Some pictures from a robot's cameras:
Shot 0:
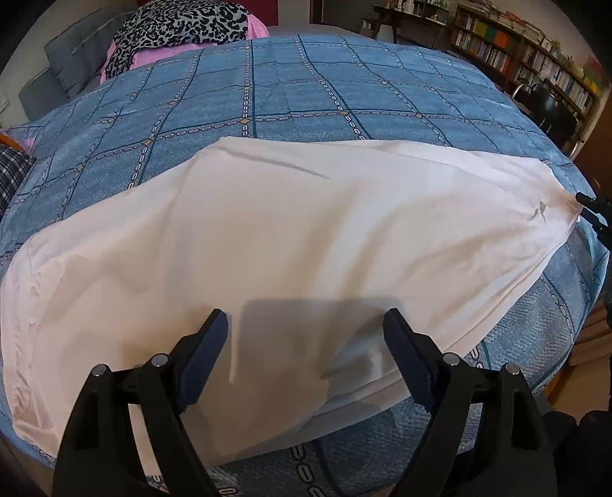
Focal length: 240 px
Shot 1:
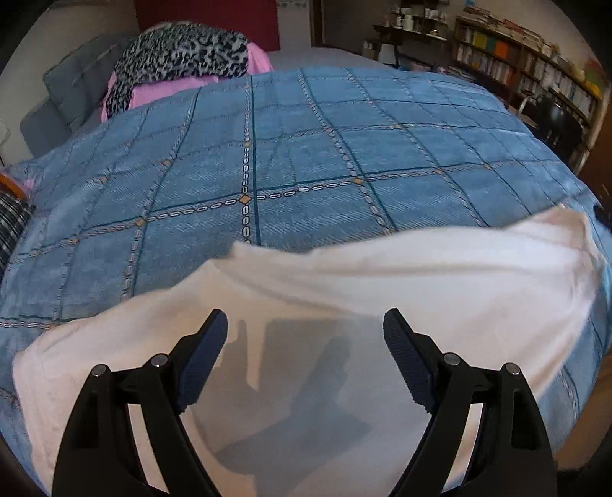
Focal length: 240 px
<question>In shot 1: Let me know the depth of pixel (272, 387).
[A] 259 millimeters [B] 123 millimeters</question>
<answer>B</answer>
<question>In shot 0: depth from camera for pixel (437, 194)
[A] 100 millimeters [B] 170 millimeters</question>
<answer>B</answer>
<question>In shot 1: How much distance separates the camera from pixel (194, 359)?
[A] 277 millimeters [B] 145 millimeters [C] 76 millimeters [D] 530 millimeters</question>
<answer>C</answer>
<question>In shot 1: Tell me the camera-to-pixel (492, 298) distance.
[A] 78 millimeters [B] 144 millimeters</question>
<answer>B</answer>
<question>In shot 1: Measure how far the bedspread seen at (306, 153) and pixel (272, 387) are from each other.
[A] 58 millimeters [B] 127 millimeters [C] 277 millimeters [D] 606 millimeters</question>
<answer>C</answer>
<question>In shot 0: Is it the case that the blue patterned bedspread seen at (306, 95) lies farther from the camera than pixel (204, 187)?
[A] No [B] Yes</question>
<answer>B</answer>
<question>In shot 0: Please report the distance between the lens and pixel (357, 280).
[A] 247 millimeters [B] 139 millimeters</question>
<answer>B</answer>
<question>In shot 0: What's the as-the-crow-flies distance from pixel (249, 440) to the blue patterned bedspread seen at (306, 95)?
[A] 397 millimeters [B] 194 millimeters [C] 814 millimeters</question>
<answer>A</answer>
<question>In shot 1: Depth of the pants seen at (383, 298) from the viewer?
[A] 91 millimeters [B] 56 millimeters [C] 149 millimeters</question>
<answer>C</answer>
